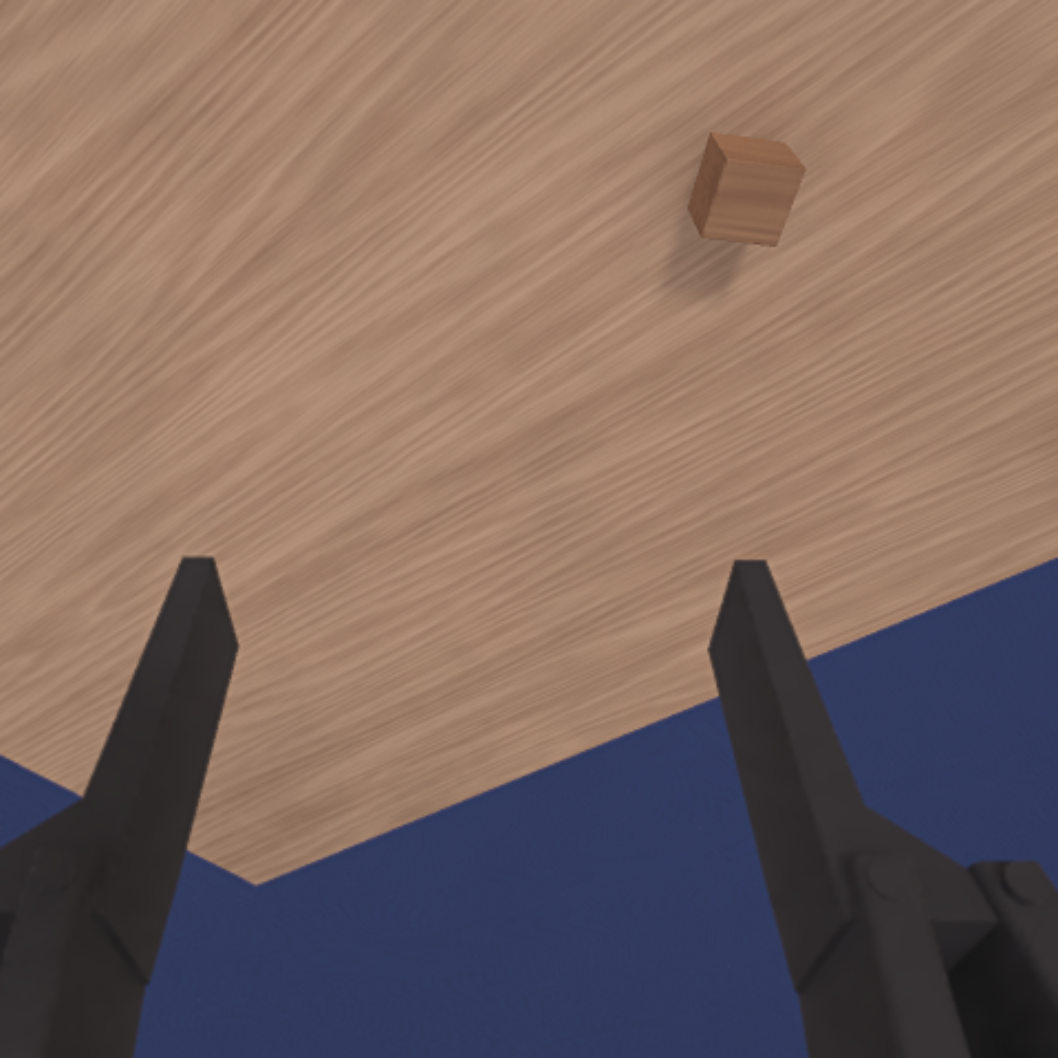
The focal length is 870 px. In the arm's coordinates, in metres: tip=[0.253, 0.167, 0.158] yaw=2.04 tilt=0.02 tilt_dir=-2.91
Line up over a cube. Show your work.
Cube: pixel (746, 188)
Where the gripper would land: (472, 206)
Error right in the image ≈ 0.077 m
Error up in the image ≈ 0.015 m
Image right, in the arm's axes = (cos(yaw), sin(yaw)) = (cos(2.04), sin(2.04)) = (-0.452, 0.892)
Image up, in the arm's axes = (-sin(yaw), cos(yaw)) = (-0.892, -0.452)
Move = error right × image right + error up × image up = 0.077 × (-0.452, 0.892) + 0.015 × (-0.892, -0.452) = (-0.048, 0.062) m
New position = tip + move = (0.253, 0.167) + (-0.048, 0.062) = (0.205, 0.229) m
Distance to move = √((-0.048)² + 0.062²) = 0.078 m
Lined up to begin with (within 0.02 m)? 0.078 ≥ 0.02, so no
